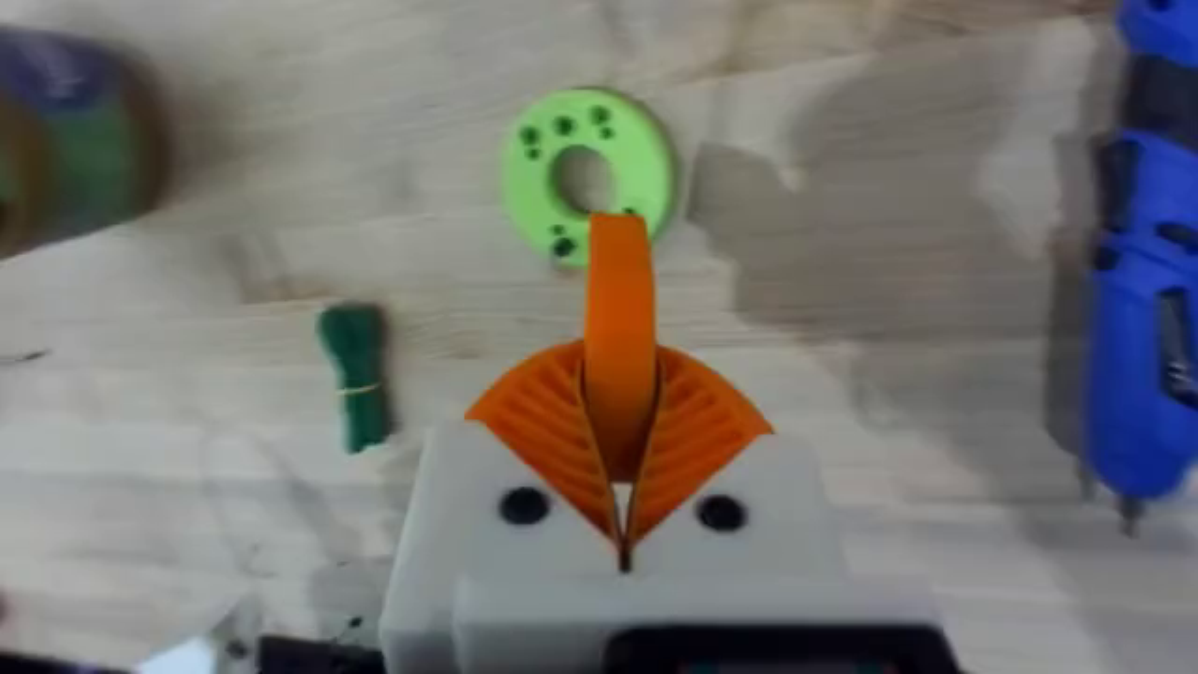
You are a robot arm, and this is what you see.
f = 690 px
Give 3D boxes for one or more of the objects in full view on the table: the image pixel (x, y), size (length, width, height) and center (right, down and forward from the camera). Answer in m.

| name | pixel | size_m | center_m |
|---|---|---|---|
| lime green plastic ring | [633, 145] | [0.088, 0.080, 0.021] | [-0.005, -0.084, 0.349] |
| green wire bundle | [352, 336] | [0.094, 0.027, 0.027] | [-0.148, 0.025, 0.438] |

